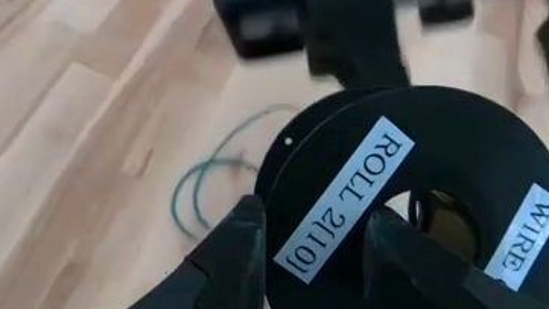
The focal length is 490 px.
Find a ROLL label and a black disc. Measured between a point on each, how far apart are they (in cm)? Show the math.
ROLL label: pixel (383, 148), depth ~ 10.3 cm
Black disc: pixel (479, 157), depth ~ 10.6 cm
Offset in the image plane ~ 2.2 cm
Depth offset = 10.6 - 10.3 = 0.3 cm
Total distance = sqrt(offset in the image plane**2 + depth offset**2) = sqrt(2.2**2 + 0.3**2) = 2.2 cm
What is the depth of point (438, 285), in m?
0.068
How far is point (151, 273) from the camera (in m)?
0.345
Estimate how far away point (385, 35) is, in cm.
16.1
